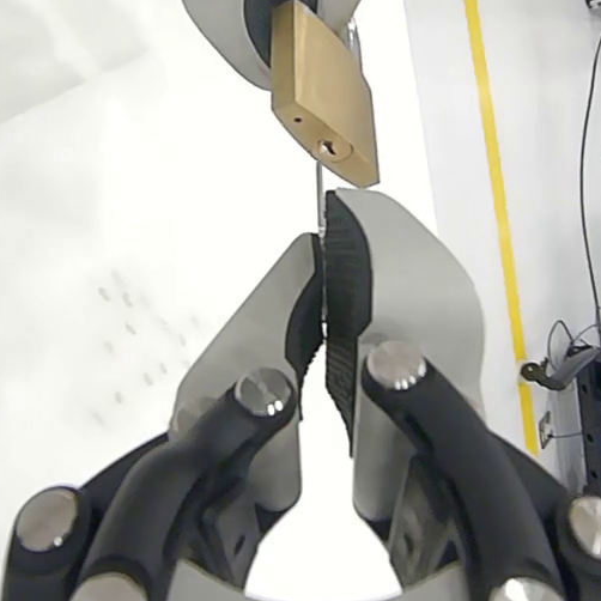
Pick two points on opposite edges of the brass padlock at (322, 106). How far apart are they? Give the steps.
True size ≈ 4.0 cm
Edge pixels: (314, 13), (328, 167)
Size in the image = √((328 - 314)² + (167 - 13)²) = 155 px
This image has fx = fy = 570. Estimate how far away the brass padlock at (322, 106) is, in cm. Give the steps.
Distance = focal length × true size / size in the image = 570 × 4.0 / 155 = 14.7 cm
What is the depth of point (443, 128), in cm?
180.8
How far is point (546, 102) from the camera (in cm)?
236.5
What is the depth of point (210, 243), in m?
0.333
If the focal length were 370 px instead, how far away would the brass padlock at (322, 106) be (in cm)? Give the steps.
Distance = focal length × true size / size in the image = 370 × 4.0 / 155 = 9.5 cm
